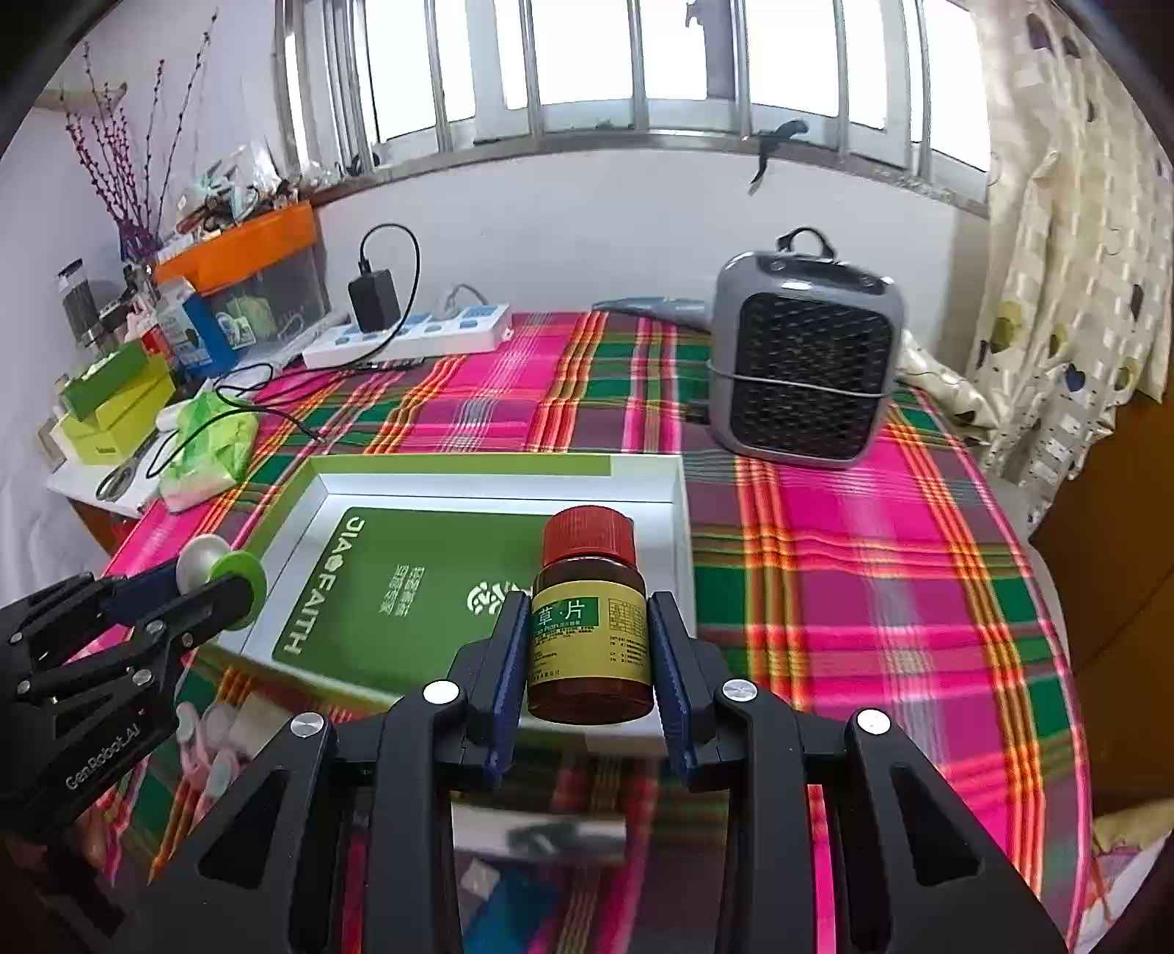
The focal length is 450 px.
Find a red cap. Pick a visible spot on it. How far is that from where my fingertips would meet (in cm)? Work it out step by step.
Where the fingertips would meet: at (587, 617), depth ≈ 12.9 cm
Red cap: at (601, 531), depth ≈ 12.2 cm
Ahead = object depth − fingertip depth = 12.2 − 12.9 = -0.7 cm
Right of the fingertips ≈ 0.4 cm
Down from the fingertips ≈ -2.6 cm
Distance = √(ahead² + right² + down²) = √((-0.7)² + 0.4² + (-2.6)²) = 2.7 cm
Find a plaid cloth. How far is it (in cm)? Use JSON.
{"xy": [882, 584], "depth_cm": 20.2}
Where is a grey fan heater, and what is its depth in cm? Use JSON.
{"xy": [805, 332], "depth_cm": 21.3}
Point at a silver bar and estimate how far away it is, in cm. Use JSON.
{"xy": [637, 127], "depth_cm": 44.3}
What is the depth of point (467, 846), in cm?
12.4
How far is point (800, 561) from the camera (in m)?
0.219
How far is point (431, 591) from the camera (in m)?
0.221
